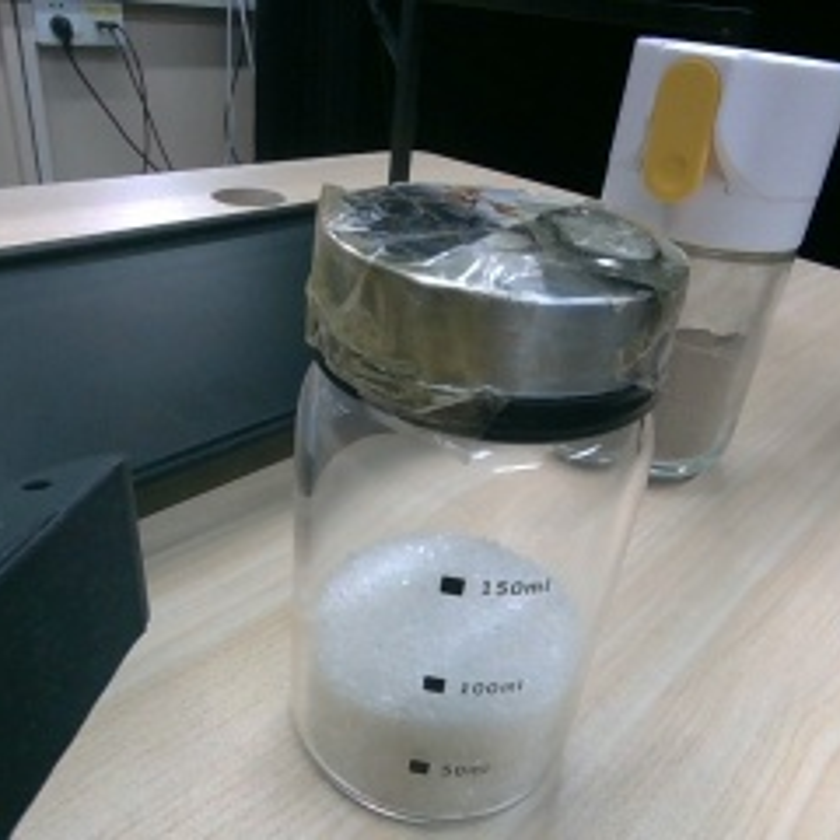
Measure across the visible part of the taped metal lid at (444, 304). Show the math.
Actual span: about 5.5 cm
Endpoints: (308, 284), (665, 338)
Span in pixels = sqrt((665 - 308)^2 + (338 - 284)^2) = 361 px
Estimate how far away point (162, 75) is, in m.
1.611
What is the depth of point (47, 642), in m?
0.069
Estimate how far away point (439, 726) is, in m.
0.136
